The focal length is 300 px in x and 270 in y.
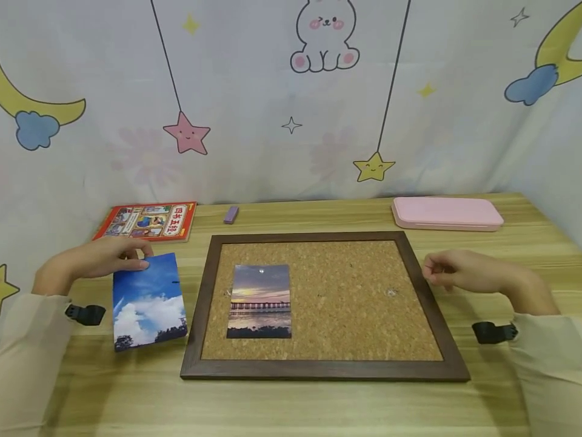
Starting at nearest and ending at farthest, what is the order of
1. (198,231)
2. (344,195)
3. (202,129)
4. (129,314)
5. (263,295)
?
(129,314) → (263,295) → (202,129) → (198,231) → (344,195)

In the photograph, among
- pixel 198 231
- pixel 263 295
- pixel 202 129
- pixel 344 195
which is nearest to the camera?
pixel 263 295

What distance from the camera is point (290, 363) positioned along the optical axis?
432 millimetres

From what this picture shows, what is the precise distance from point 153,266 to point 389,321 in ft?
1.30

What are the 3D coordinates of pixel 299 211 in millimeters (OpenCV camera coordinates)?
(19, -19, 701)

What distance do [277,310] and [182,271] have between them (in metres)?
0.20

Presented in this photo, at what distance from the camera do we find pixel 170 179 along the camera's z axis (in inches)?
26.14

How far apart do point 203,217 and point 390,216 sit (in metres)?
0.42

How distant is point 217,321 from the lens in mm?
474

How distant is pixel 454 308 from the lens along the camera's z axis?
19.82 inches

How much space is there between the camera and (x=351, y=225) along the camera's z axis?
65.2 centimetres

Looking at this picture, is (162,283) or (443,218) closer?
(162,283)

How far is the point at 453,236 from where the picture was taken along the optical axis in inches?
24.36

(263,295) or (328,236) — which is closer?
(263,295)

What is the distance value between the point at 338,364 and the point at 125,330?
0.31 meters

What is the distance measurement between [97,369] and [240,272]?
0.891 ft

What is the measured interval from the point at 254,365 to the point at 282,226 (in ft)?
1.03

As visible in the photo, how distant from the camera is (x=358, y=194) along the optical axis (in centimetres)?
72.5

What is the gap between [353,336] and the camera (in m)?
0.46

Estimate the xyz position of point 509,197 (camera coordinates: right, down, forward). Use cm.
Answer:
(50.1, -5.2, 73.1)

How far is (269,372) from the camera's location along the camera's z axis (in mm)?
420

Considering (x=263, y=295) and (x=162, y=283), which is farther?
(x=263, y=295)

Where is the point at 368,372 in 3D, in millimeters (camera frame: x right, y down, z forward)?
(107, 238, 424)
